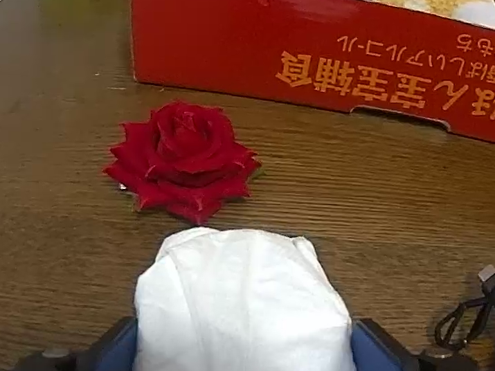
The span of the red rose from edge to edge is 0.06 metres.
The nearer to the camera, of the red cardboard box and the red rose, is the red rose.
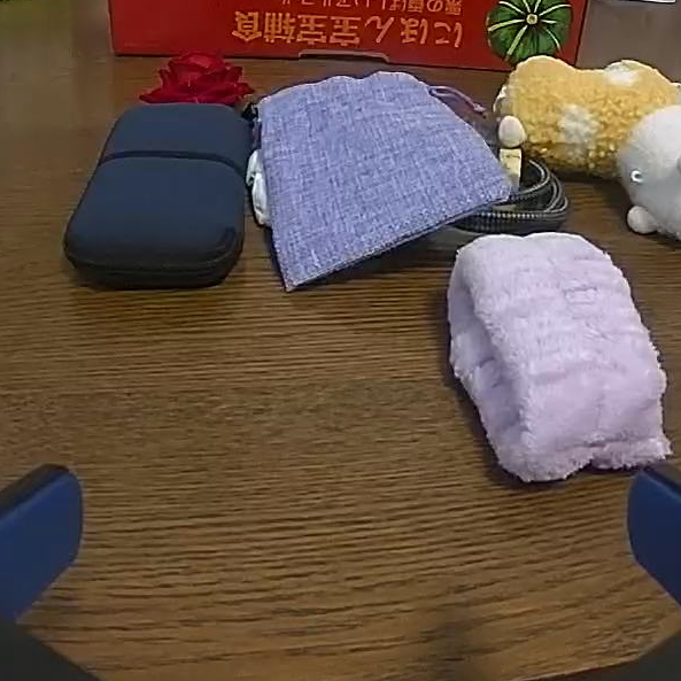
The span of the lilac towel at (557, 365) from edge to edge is 0.07 metres.
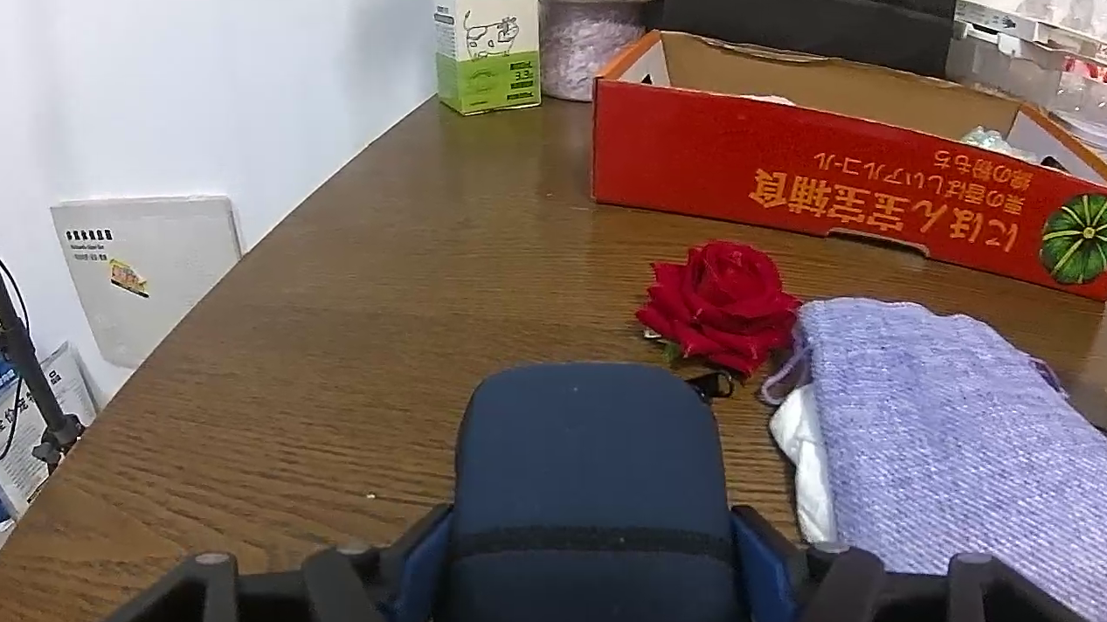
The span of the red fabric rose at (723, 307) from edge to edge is 0.05 metres.
